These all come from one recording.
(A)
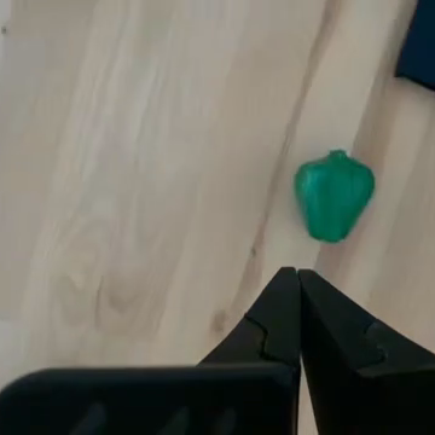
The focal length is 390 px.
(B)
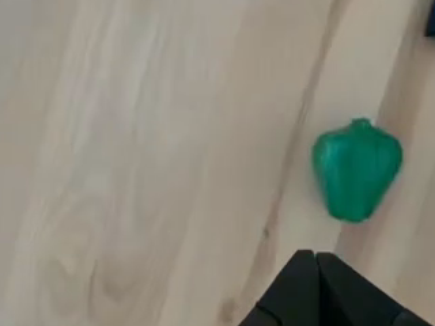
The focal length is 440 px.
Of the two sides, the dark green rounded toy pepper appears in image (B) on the right.
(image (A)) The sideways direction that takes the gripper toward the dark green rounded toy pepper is right.
